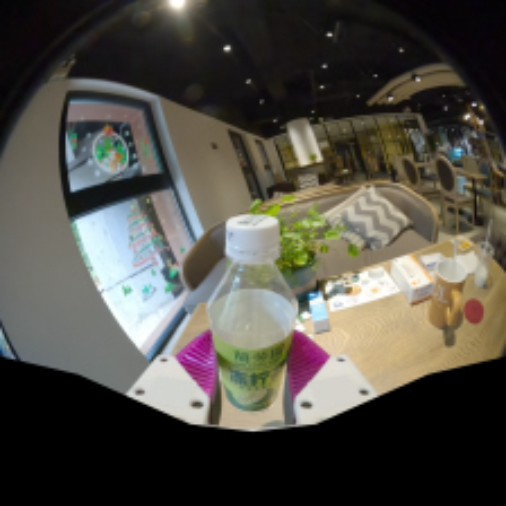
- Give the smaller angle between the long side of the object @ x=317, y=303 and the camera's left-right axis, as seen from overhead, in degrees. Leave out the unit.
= 85
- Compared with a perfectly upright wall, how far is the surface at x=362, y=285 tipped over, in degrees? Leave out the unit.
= 88
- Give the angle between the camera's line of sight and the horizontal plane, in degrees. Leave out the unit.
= 18
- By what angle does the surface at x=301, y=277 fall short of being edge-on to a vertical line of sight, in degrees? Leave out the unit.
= 10
